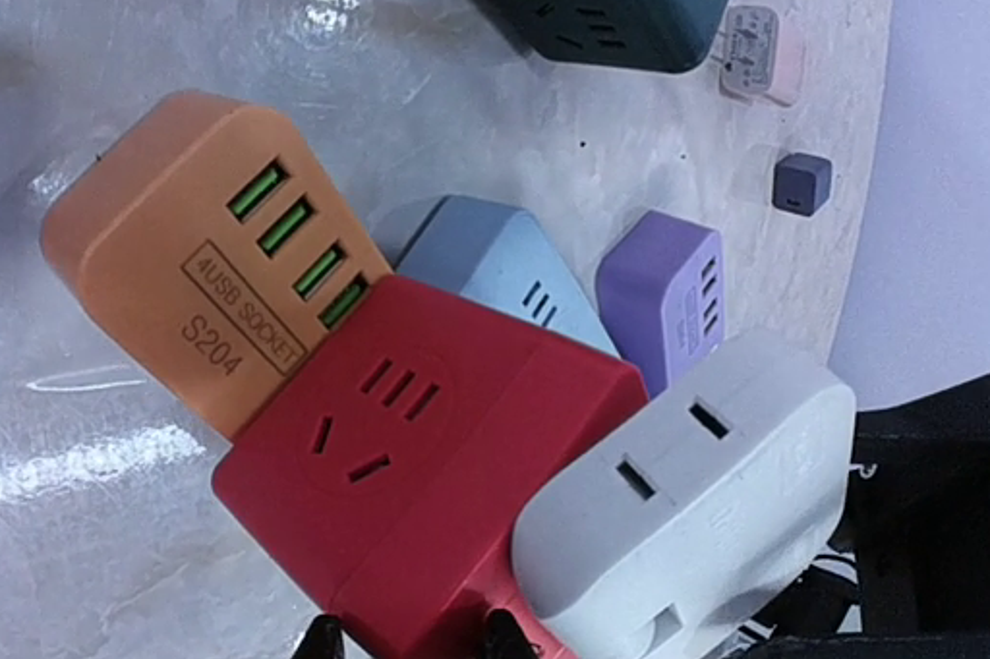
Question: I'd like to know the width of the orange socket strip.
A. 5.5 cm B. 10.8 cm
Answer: A

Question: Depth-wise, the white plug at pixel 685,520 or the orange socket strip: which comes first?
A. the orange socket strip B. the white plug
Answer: B

